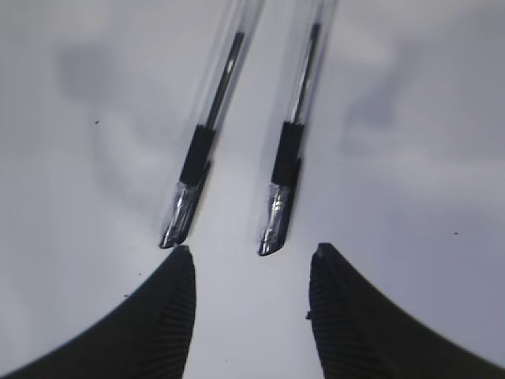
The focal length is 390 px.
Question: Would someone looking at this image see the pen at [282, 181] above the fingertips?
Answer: Yes.

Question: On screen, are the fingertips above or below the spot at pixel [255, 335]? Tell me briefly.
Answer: The fingertips appear above the spot at pixel [255, 335] in the image.

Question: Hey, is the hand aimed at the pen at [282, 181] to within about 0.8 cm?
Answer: No.

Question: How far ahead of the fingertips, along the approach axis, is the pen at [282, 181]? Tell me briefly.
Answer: 6.9 cm from the fingertips.

